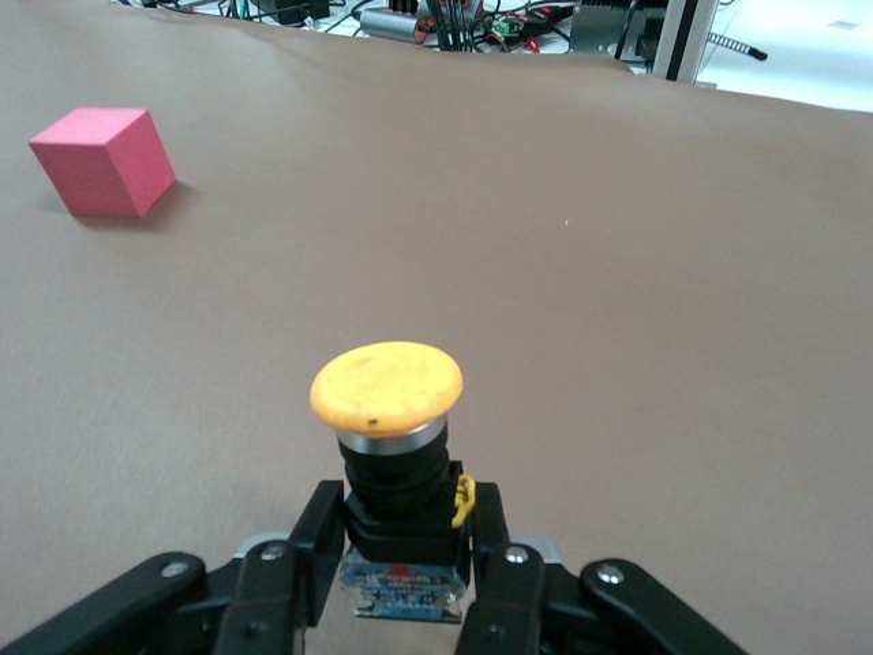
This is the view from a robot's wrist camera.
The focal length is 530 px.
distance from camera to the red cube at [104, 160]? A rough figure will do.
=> 37 centimeters
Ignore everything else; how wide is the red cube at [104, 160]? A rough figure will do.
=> 8 centimeters
